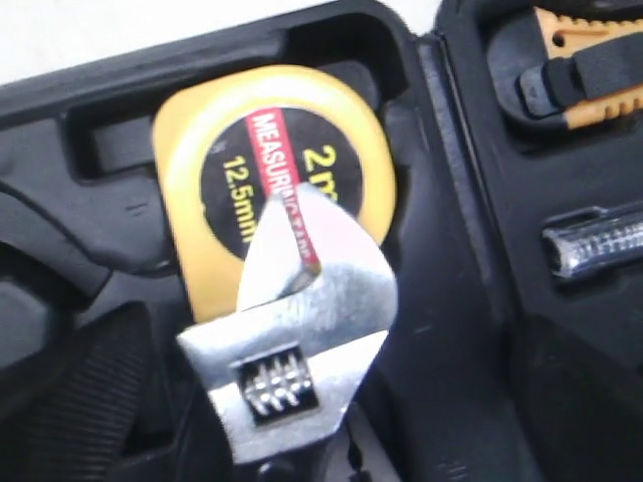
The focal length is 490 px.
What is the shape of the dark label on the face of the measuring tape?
Round, like a disc
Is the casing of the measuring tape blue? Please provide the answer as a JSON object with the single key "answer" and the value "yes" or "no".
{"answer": "no"}
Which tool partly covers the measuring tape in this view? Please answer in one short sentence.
A silver adjustable wrench partly covers the measuring tape.
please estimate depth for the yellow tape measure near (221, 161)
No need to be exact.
128 mm.
